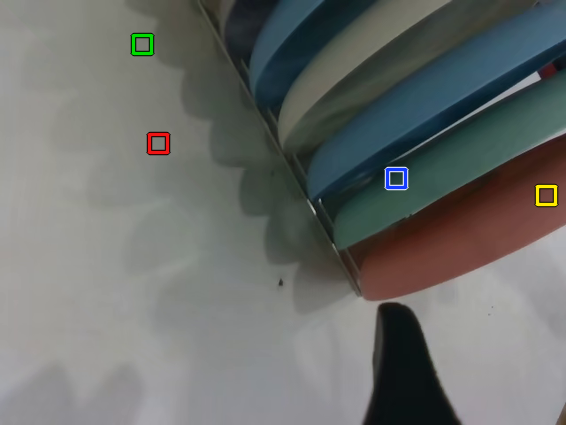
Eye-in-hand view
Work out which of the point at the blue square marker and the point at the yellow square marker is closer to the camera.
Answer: the point at the yellow square marker
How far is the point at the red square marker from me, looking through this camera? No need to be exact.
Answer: 31 cm
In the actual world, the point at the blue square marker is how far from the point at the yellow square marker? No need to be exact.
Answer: 7 cm
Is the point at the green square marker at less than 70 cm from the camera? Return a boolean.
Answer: true
